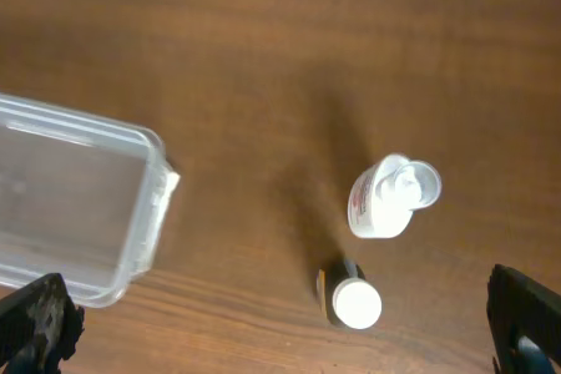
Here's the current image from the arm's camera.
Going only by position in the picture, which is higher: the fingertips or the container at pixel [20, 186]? the container at pixel [20, 186]
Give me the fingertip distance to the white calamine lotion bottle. about 19.6 centimeters
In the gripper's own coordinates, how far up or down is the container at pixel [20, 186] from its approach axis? down 13.0 centimeters
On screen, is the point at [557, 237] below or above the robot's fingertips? above
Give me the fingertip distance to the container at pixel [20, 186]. about 38.9 centimeters
